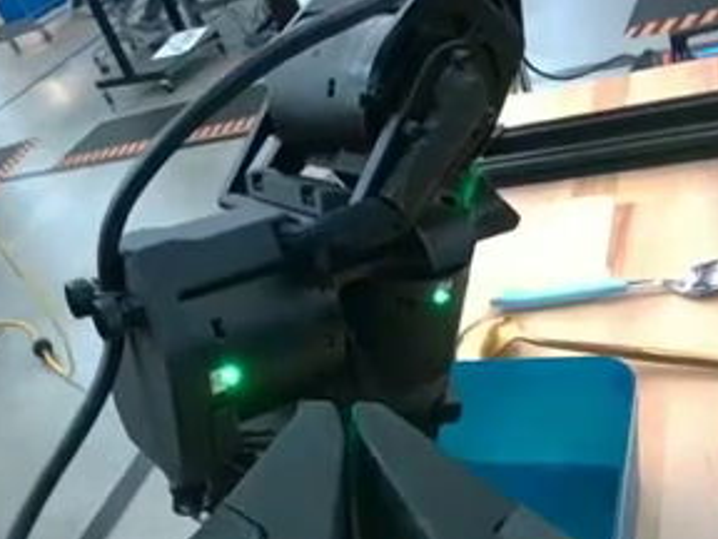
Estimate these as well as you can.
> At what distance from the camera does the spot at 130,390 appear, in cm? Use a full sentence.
The depth of the spot at 130,390 is 25.1 centimetres.
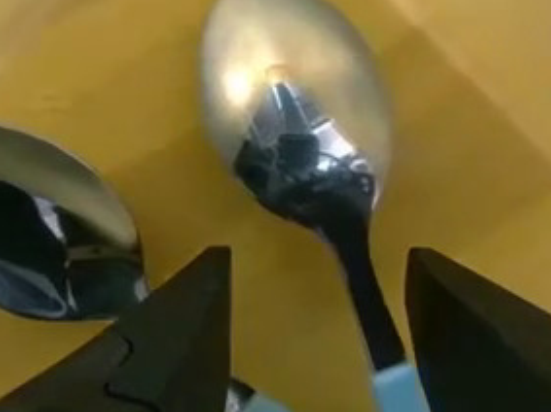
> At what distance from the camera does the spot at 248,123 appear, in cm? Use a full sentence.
The depth of the spot at 248,123 is 10.2 centimetres.
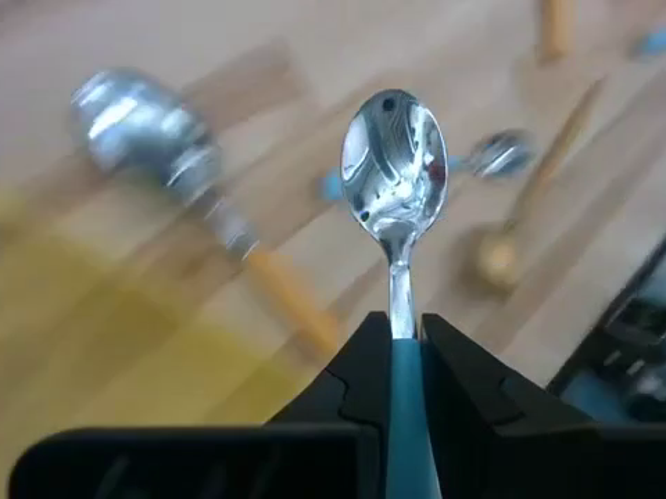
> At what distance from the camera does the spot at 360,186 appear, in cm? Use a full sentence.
The depth of the spot at 360,186 is 11.7 centimetres.
